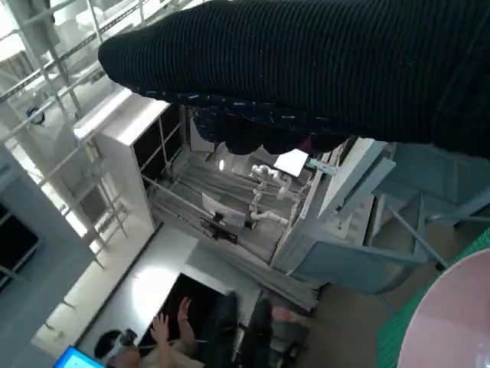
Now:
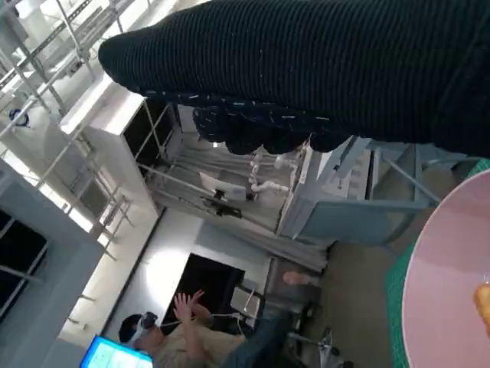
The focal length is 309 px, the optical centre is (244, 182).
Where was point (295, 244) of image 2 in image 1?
[288, 279]
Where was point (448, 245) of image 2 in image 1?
[449, 314]
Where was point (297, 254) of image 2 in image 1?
[288, 290]
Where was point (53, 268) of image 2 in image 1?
[39, 269]
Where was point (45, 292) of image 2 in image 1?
[26, 293]
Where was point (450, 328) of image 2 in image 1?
out of view
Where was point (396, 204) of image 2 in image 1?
[395, 254]
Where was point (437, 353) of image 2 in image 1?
out of view
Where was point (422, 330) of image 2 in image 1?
out of view
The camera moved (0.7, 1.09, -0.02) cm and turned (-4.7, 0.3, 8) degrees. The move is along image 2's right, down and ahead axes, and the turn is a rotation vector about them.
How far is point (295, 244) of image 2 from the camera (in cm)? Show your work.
Same point in image 1: (288, 279)
Lens distortion: small
Corrected for the turn = (288, 279) rotated by (4.7, -0.3, -8) degrees = (296, 245)
Parallax in x = 296 − 295 = 1 px, too small to triangulate
Depth ≈ 381.6 cm
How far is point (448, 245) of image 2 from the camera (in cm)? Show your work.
Same point in image 1: (449, 314)
Lens distortion: small
Corrected for the turn = (449, 314) rotated by (4.7, -0.3, -8) degrees = (455, 256)
Parallax in y = 256 − 245 = 11 px
Pixels from centre = 256 − 182 = 74 px
Depth = (focal length × move down − pixels from centre × move ahead) ÷ parallax = (309 × 1.09 − 74 × (-0.02)) ÷ 11 = (336.81 − (-1.48)) ÷ 11 = 338.29 ÷ 11 = 30.8 cm
